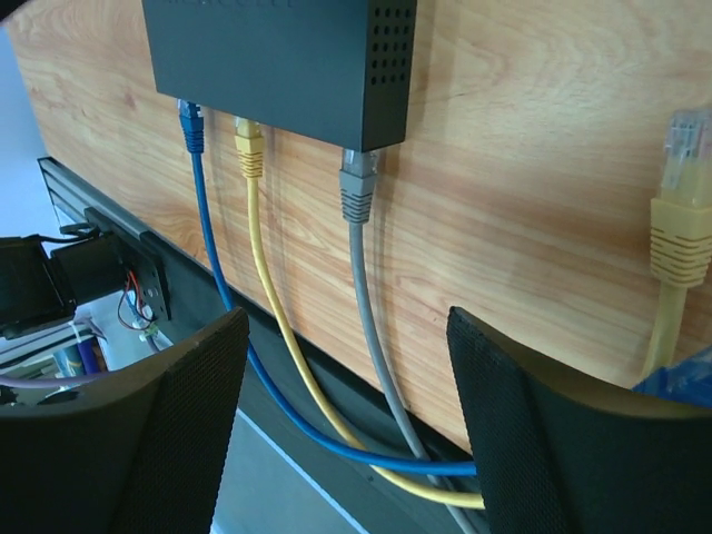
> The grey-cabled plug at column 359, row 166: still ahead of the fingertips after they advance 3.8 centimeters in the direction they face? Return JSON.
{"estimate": true}
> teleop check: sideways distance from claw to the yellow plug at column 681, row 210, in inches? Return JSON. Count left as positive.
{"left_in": -3.2}
